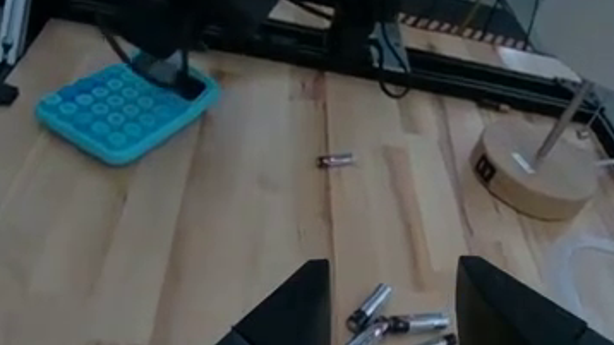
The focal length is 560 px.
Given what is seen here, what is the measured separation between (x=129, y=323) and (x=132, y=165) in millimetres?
167

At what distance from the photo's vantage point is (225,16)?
0.524 metres

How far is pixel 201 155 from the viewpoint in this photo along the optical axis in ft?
1.806

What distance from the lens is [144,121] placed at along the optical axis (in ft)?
1.743

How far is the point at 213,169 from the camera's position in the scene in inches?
21.24

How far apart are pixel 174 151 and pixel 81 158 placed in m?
0.082

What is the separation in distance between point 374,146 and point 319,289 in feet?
1.773

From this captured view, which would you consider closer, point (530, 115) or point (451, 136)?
point (451, 136)

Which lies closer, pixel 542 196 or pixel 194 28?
pixel 194 28

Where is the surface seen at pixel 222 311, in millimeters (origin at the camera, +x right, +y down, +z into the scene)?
(-64, 106, 425)

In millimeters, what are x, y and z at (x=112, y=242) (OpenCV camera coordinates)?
(-154, 56, 450)

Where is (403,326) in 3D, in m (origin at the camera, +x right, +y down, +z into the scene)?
(0.078, 0.123, 0.441)

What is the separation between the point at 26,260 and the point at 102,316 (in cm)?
7.6

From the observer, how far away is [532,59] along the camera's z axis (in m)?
0.875

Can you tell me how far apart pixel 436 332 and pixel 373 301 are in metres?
0.059

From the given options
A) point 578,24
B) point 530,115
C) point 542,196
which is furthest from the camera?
point 530,115

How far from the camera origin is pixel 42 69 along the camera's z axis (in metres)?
0.592

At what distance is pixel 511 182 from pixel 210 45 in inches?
15.40

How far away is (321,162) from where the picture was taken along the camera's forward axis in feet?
1.897

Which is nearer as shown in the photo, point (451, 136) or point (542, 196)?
point (542, 196)

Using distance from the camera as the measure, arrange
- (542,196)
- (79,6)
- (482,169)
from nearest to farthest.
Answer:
(542,196) → (482,169) → (79,6)

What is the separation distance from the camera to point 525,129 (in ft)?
2.178

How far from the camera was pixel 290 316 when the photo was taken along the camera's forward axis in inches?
3.11
